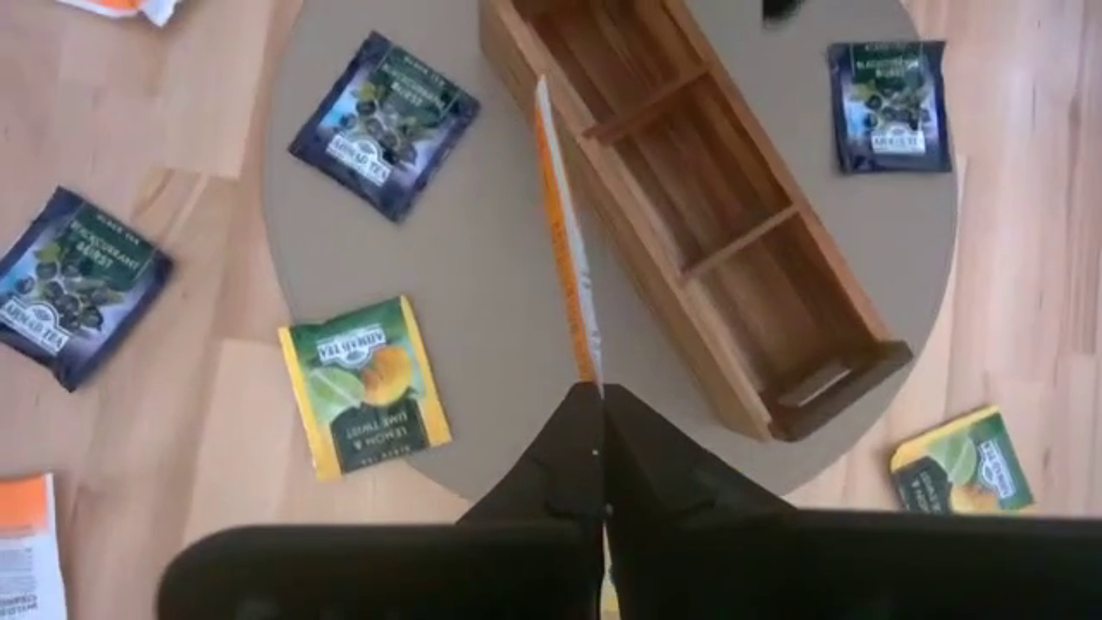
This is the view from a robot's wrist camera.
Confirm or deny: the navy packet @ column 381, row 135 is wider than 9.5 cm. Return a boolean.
false

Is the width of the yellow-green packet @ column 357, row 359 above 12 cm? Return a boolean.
false

